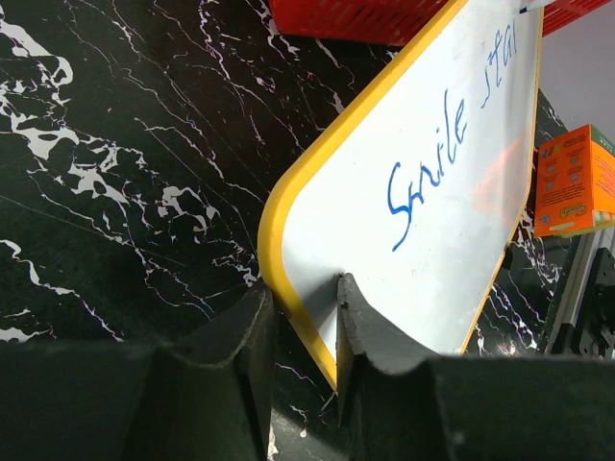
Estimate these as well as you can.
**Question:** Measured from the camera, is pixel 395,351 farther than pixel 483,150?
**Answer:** No.

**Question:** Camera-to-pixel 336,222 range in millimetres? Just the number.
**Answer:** 136

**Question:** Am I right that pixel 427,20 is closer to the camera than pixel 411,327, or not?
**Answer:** No.

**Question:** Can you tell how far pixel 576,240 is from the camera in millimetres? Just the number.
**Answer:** 547

